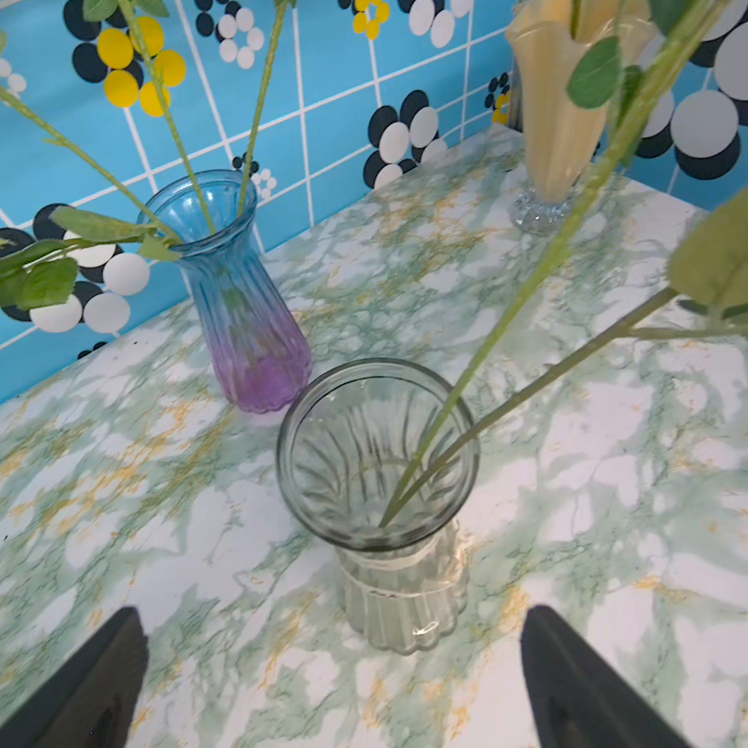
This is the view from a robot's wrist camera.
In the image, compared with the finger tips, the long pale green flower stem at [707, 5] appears higher.
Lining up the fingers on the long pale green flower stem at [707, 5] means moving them 11.8 cm to the right and 11.4 cm up.
